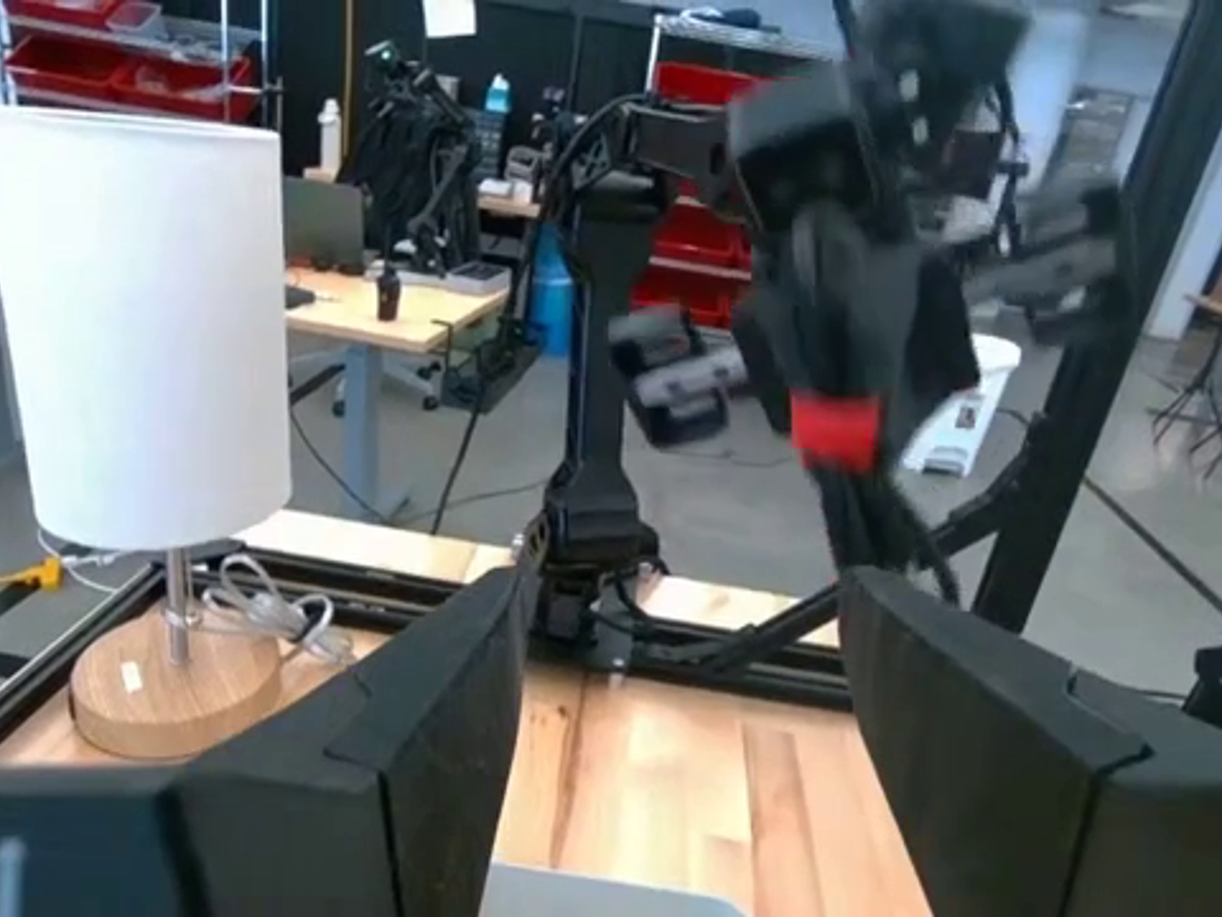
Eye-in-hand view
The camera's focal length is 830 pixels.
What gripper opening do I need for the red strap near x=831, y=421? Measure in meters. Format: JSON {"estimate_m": 0.026}
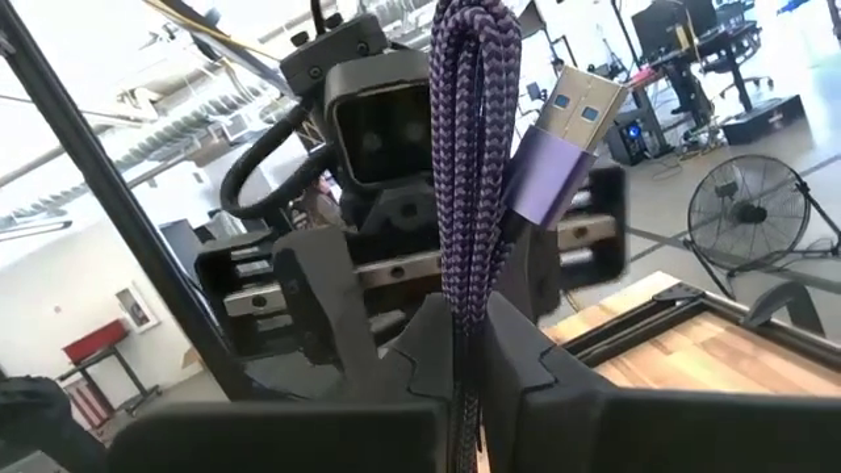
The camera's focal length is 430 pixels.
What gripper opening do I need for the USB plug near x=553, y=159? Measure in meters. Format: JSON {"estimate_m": 0.015}
